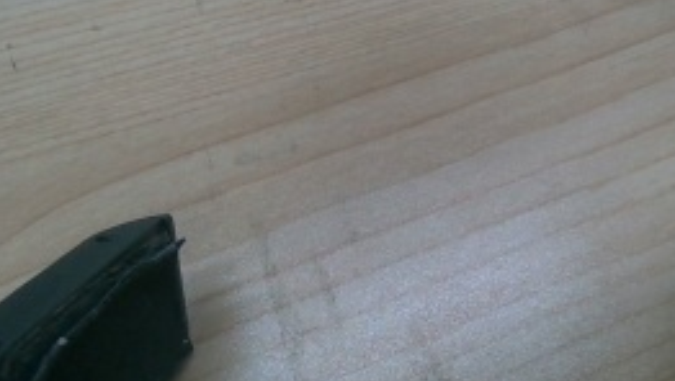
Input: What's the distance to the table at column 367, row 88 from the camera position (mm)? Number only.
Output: 122
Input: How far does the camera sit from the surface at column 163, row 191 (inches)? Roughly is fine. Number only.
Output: 5
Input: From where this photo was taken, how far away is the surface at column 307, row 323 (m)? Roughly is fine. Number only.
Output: 0.10
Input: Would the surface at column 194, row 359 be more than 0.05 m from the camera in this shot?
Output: yes
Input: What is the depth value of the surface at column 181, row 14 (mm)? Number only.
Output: 135
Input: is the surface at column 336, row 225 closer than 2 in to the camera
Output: no
